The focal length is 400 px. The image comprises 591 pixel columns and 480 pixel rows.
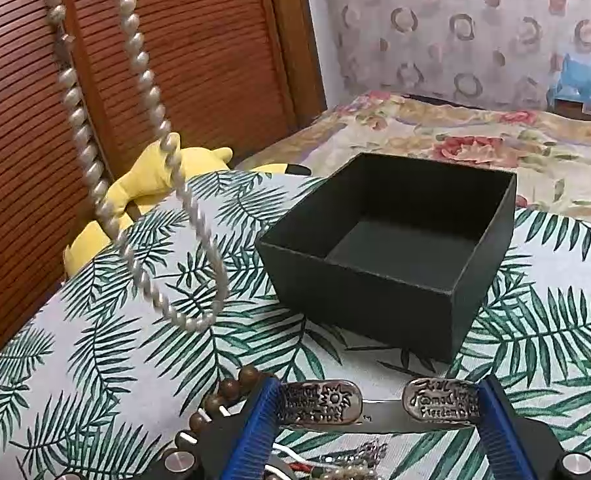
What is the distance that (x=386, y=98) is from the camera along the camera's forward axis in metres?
1.414

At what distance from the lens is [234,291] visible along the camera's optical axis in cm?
31.1

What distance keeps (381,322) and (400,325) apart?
12 mm

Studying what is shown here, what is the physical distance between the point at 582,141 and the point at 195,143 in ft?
3.768

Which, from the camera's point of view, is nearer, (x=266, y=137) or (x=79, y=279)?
(x=79, y=279)

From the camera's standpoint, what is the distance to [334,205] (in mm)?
305

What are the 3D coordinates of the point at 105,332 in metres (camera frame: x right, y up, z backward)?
(-0.168, -0.073, -0.316)

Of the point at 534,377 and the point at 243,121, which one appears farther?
the point at 243,121

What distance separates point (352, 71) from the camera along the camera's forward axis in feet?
7.354

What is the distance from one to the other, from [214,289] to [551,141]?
1.108 m

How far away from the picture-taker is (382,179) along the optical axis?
312 mm

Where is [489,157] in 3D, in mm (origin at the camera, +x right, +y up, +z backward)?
(517, 237, -992)

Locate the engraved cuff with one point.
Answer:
(381, 405)

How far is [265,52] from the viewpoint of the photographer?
128.1 centimetres

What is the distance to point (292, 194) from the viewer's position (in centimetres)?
41.4

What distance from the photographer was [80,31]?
2.554 ft

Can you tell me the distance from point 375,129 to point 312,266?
1137 mm

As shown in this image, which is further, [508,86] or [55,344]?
[508,86]
